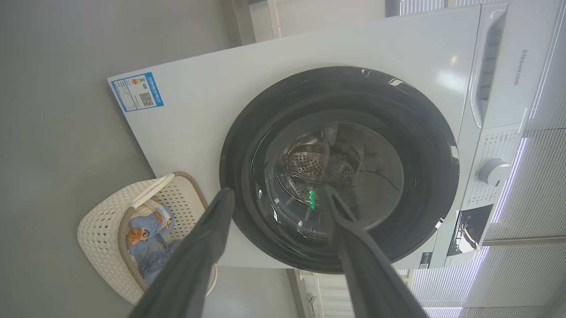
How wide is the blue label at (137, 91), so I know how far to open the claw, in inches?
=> 2.6 in.
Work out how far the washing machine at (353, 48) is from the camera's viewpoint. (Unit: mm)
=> 348 mm.
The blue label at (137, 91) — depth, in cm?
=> 43.7 cm.
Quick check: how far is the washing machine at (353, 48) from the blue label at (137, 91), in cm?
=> 42.6 cm.
